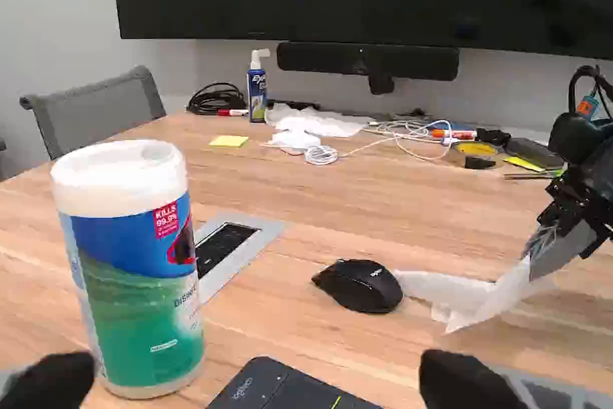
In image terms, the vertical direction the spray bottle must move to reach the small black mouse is down.
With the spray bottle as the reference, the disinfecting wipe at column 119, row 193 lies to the left in the picture.
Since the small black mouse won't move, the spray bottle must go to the right in the image to meet it.
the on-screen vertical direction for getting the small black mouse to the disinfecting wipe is up
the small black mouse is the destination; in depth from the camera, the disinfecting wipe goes farther
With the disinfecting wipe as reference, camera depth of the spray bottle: farther.
